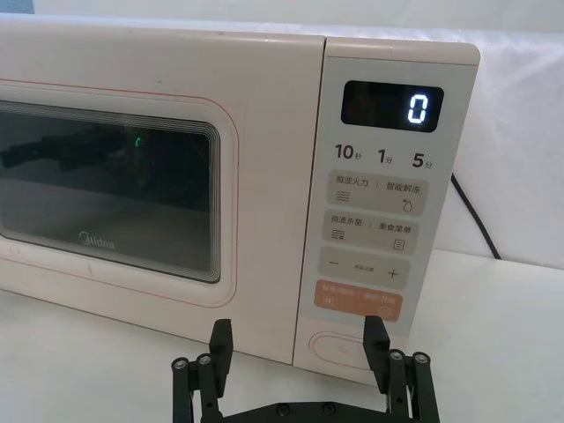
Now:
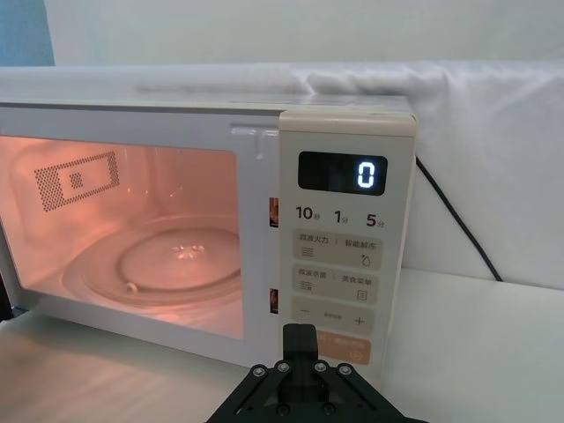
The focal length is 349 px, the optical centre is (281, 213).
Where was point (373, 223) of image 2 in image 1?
[420, 163]
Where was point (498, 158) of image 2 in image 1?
[507, 133]
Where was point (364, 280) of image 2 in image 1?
[403, 228]
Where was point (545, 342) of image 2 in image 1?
[548, 315]
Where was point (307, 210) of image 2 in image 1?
[348, 148]
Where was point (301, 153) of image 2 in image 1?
[348, 83]
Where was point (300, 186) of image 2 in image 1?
[343, 121]
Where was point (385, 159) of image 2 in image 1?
[441, 90]
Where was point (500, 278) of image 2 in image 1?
[499, 256]
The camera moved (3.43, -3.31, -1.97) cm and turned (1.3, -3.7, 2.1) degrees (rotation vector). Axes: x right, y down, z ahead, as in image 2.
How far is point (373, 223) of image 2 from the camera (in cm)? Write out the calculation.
Same point in image 1: (420, 163)
Lens distortion: small
With the camera's turn undone = (420, 163) rotated by (-1.3, 3.7, -2.1) degrees = (444, 164)
Shift in x = 444 − 373 = 71 px
Pixels from centre = 444 − 281 = 163 px
Depth = (focal length × move right − pixels from centre × move ahead) ÷ shift = (349 × 3.43 − 163 × (-1.97)) ÷ 71 = (1197.07 − (-321.11)) ÷ 71 = 1518.18 ÷ 71 = 21.4 cm
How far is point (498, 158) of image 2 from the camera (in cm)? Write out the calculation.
Same point in image 1: (507, 133)
Lens distortion: small
With the camera's turn undone = (507, 133) rotated by (-1.3, 3.7, -2.1) degrees = (536, 129)
Shift in x = 536 − 498 = 38 px
Pixels from centre = 536 − 281 = 255 px
Depth = (focal length × move right − pixels from centre × move ahead) ÷ shift = (349 × 3.43 − 255 × (-1.97)) ÷ 38 = (1197.07 − (-502.35)) ÷ 38 = 1699.42 ÷ 38 = 44.7 cm
